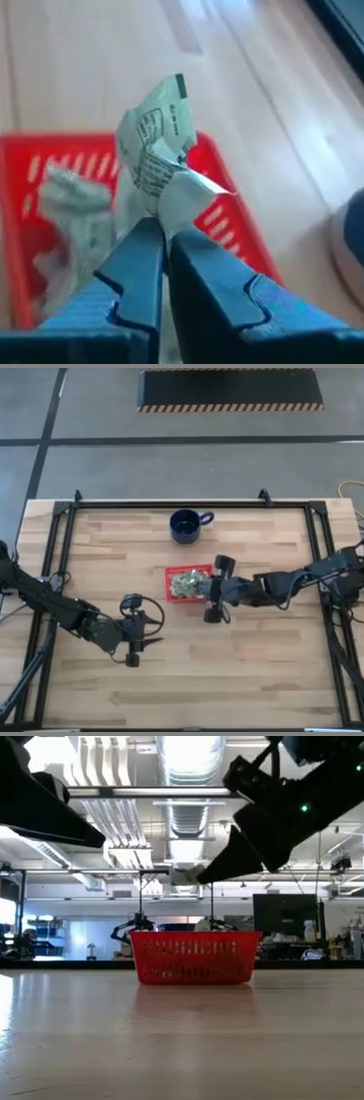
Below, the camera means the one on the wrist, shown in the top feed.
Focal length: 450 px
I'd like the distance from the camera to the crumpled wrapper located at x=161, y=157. 11.2 cm.
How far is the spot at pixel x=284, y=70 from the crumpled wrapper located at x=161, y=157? 34.1 cm.
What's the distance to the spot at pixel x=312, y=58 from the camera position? 45.7 cm.
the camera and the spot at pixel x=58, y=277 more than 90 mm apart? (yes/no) Yes.
